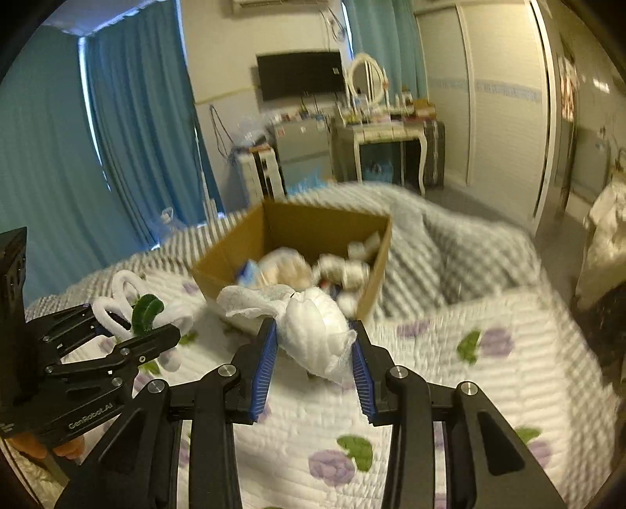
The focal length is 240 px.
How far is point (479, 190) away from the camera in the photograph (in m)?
1.84

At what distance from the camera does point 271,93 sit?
157.8cm

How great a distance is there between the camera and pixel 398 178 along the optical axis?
2.29 metres

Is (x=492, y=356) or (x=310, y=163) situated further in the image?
(x=310, y=163)

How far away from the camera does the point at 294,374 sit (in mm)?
282

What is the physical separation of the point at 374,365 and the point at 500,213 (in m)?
2.34

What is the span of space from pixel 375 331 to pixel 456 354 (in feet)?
0.39

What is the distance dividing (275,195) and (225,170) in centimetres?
57.3

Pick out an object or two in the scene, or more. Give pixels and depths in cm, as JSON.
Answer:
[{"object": "grey checked blanket", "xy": [450, 250], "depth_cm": 33.2}, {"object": "dressing table", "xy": [385, 134], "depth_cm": 170.1}, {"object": "white wadded cloth", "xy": [313, 329], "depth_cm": 10.8}]

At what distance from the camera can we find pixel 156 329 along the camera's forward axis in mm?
141

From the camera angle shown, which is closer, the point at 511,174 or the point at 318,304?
the point at 318,304

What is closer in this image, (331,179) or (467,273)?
(467,273)

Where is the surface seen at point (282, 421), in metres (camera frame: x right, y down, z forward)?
(-0.035, 0.181, 0.232)

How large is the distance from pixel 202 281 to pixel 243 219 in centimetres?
13.0

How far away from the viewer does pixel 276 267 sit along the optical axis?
0.31 metres

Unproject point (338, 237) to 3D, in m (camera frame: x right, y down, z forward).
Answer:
(0.041, -0.041, 0.383)

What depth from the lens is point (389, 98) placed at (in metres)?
1.85

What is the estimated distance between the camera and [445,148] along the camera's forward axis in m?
2.04
